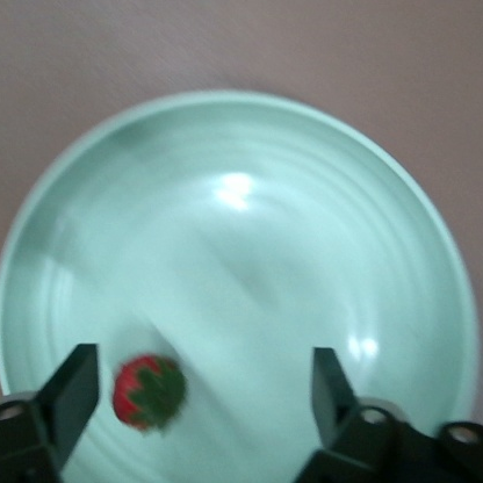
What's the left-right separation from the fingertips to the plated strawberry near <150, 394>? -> 0.025 metres to the left, roughly.
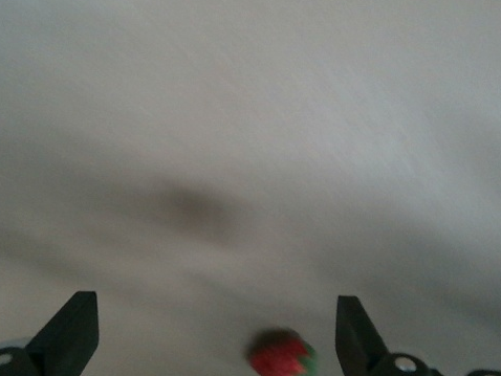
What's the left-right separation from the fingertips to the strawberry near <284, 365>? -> 0.033 metres to the right, roughly.
